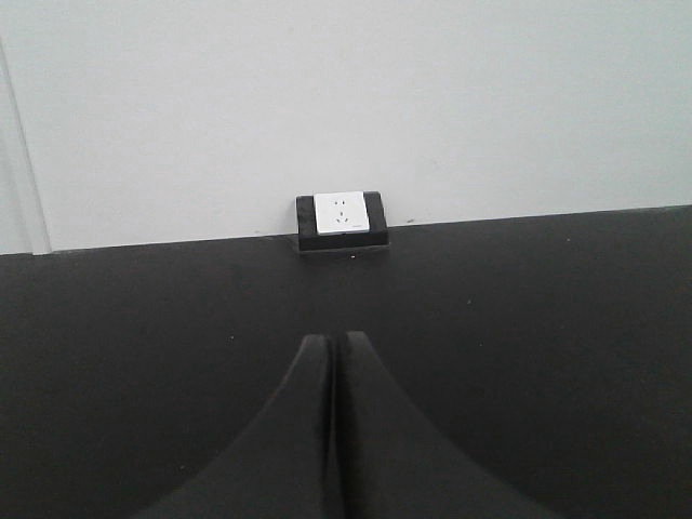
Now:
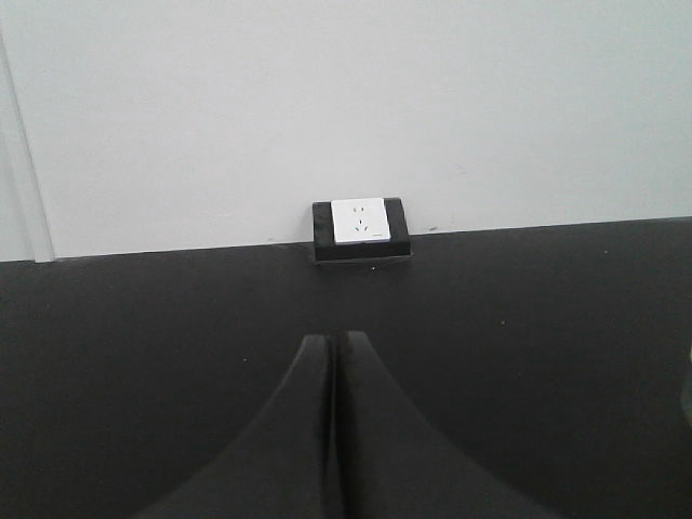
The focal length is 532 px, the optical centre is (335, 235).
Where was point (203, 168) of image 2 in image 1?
[193, 164]
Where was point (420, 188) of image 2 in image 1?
[396, 183]
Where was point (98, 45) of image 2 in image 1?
[93, 50]
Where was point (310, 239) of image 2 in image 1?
[295, 231]
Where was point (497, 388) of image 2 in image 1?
[461, 357]
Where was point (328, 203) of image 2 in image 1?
[310, 197]
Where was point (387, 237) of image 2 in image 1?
[366, 228]
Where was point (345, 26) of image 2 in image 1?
[325, 31]
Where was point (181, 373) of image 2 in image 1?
[175, 350]
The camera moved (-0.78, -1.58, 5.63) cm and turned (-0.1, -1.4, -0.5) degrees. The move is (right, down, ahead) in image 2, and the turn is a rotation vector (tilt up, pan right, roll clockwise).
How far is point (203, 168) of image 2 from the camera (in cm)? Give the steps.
In image 1: (193, 164)
Lens distortion: small
With the camera's turn undone = (193, 164) rotated by (0.1, 1.4, 0.5) degrees = (207, 162)
Parallax in y = 162 - 168 = -6 px, too small to triangulate
Estimated depth ~ 83.4 cm
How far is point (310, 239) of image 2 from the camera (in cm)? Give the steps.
In image 1: (295, 231)
Lens distortion: small
With the camera's turn undone = (295, 231) rotated by (0.1, 1.4, 0.5) degrees = (308, 230)
Parallax in y = 230 - 239 = -9 px, too small to triangulate
Estimated depth ~ 88.9 cm
